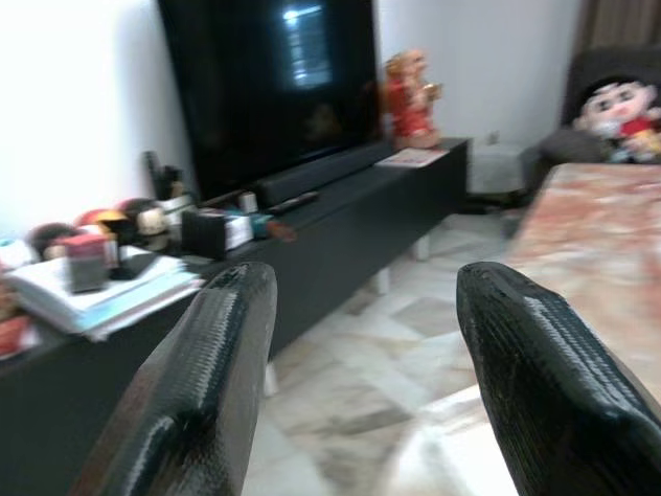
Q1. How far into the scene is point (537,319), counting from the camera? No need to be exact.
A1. 3 in

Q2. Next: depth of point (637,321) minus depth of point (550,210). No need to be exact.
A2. -11 in

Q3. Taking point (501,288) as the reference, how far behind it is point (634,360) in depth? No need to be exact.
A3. 9 in

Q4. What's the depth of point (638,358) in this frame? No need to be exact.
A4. 13 in

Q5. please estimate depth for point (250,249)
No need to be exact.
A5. 40 in

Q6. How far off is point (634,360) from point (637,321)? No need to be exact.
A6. 2 in

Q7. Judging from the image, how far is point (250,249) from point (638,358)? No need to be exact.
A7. 32 in

